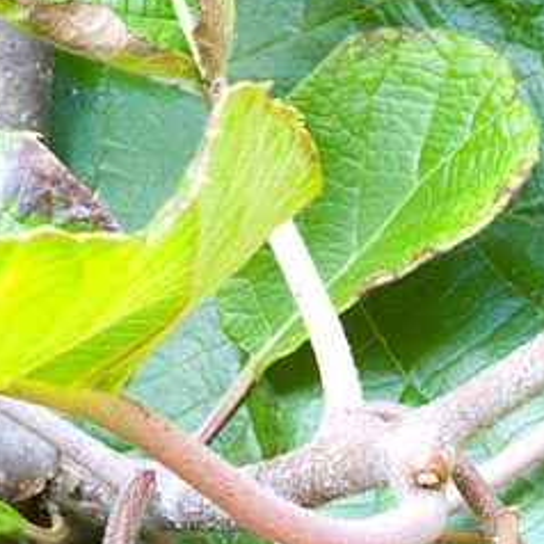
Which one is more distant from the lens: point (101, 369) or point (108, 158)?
Point (108, 158).
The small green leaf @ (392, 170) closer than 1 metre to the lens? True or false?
True.
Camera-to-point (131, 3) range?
0.607 metres.
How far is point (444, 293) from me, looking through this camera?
0.670 metres.
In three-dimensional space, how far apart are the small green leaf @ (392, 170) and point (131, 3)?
0.060 metres.
